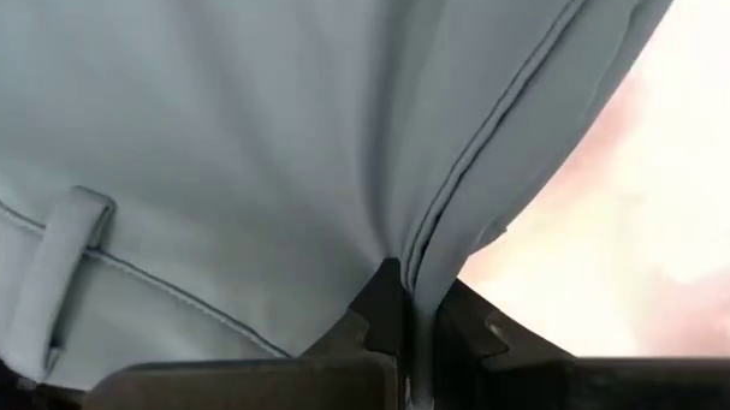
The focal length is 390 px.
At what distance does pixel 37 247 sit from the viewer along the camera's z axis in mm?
162

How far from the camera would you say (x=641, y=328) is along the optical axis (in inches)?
5.71

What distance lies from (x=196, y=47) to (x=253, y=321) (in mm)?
104

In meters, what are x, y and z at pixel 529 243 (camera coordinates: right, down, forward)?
(0.060, 0.014, 0.140)

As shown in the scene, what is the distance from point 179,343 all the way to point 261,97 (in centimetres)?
10.9

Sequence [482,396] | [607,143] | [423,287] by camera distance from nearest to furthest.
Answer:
[482,396] < [423,287] < [607,143]

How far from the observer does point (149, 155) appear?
0.471ft

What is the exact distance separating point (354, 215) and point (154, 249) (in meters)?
0.087

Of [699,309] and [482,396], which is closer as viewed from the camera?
[482,396]

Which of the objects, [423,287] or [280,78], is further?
[280,78]

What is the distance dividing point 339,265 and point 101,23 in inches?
4.43

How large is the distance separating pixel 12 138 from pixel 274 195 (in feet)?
0.339

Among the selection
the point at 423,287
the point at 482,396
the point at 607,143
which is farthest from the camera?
the point at 607,143

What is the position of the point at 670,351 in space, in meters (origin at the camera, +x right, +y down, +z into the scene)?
(0.120, 0.058, 0.147)

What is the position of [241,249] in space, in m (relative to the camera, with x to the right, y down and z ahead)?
(-0.048, 0.017, 0.153)

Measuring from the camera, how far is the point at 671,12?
0.353ft

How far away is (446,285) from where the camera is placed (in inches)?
3.48

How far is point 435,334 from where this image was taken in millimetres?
80

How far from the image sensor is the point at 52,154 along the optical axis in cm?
15.1

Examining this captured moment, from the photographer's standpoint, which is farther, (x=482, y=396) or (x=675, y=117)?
(x=675, y=117)

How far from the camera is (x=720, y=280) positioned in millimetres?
133

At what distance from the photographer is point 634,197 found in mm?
128

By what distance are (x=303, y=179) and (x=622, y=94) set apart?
105 millimetres
